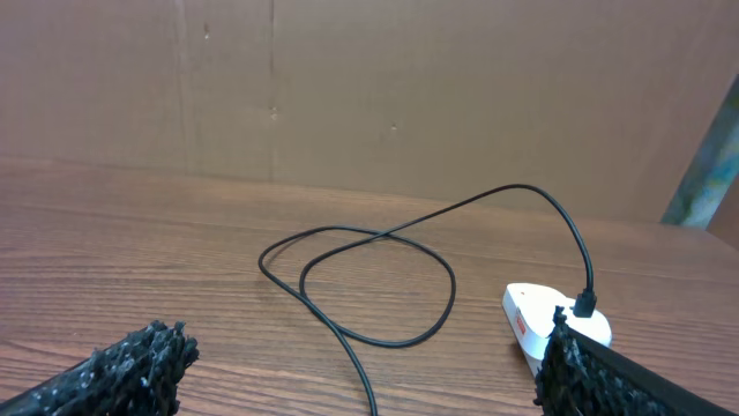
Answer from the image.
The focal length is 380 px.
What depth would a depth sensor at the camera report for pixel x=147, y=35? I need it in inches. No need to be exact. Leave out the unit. 22
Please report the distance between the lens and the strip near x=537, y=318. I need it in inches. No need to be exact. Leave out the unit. 12
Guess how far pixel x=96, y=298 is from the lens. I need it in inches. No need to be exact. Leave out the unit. 14
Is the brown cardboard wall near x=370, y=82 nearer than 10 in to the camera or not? no
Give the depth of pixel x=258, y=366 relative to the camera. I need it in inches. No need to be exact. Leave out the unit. 12
